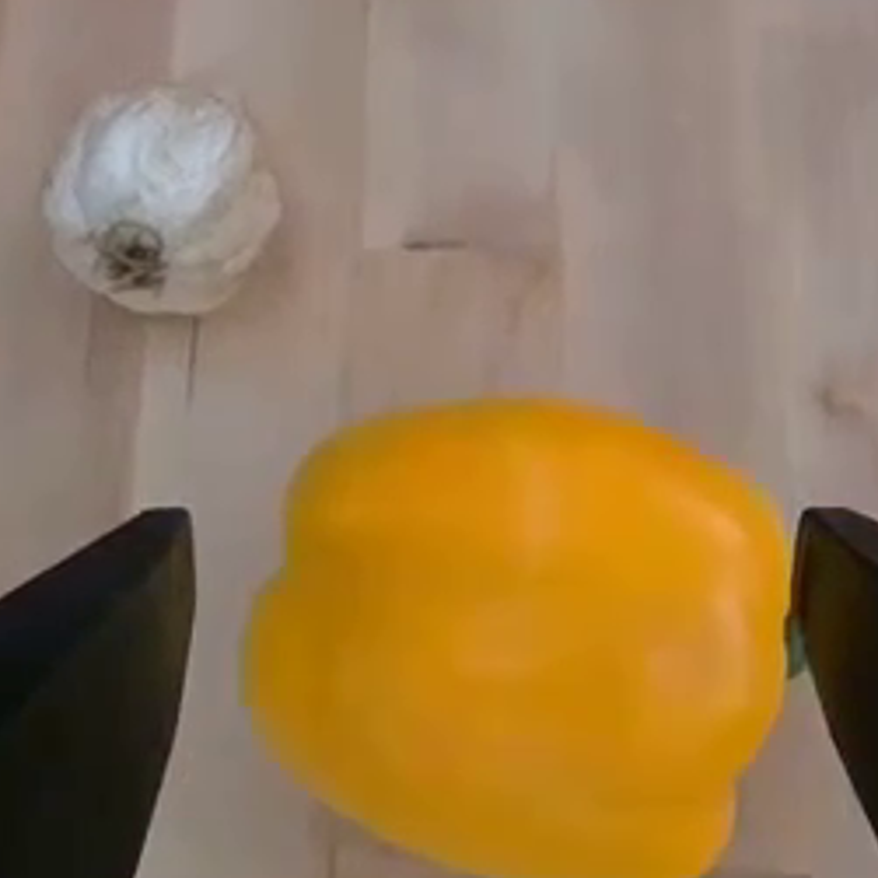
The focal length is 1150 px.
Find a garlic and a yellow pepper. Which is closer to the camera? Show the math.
Garlic: pixel (159, 190), depth ≈ 21.0 cm
Yellow pepper: pixel (515, 662), depth ≈ 15.5 cm
Comparison: 15.5 < 21.0
Answer: yellow pepper
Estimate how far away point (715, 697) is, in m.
0.153
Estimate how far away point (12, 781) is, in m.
0.068
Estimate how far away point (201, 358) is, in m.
0.245
